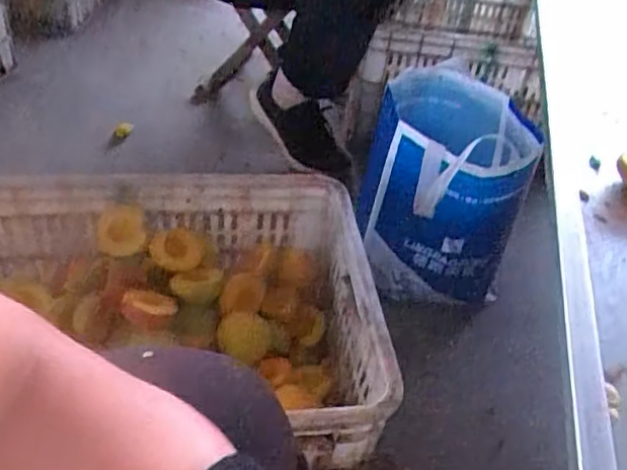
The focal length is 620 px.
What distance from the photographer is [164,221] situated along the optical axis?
834 mm

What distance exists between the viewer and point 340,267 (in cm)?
78.3

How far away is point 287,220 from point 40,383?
0.611m

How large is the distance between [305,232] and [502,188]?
274mm

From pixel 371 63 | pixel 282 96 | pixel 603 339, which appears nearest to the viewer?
pixel 603 339

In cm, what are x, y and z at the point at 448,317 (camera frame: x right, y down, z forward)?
(22.4, 13.7, 103.2)

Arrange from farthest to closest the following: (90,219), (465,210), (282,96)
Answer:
(282,96) > (465,210) > (90,219)

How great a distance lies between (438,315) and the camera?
1037 millimetres

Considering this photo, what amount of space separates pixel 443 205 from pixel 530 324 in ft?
0.929

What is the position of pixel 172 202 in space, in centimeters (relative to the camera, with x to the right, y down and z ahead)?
(-18.5, -4.3, 81.6)

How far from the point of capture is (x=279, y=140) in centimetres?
145.9

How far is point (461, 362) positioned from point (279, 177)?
444 mm

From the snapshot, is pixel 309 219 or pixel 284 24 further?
pixel 284 24

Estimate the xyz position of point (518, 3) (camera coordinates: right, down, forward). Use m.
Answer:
(0.517, -0.585, 1.572)

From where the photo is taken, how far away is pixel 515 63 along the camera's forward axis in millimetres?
1310

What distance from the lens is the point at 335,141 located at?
140.2 cm

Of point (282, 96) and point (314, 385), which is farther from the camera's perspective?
point (282, 96)

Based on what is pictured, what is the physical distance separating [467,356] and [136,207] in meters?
0.575

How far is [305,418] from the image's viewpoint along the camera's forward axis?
556 mm

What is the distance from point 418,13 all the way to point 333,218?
1115 mm

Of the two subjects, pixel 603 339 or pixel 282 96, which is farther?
pixel 282 96

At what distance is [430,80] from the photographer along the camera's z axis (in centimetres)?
108.6

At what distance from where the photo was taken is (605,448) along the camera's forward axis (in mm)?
354
